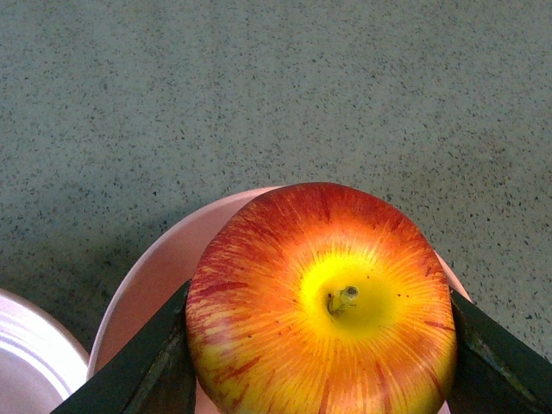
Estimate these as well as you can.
far object the spot at (107, 126) vs the spot at (383, 275) = The spot at (107, 126)
less depth (the spot at (243, 296) vs the spot at (276, 107)) = The spot at (243, 296)
camera range to the spot at (153, 340) = 72 millimeters
the spot at (50, 144) depth value = 203 millimeters
the spot at (383, 275) to the spot at (243, 296) dist = 31 millimeters
dist the spot at (153, 340) to the spot at (314, 28) = 279 millimeters
the spot at (314, 28) camera distance = 280 millimeters
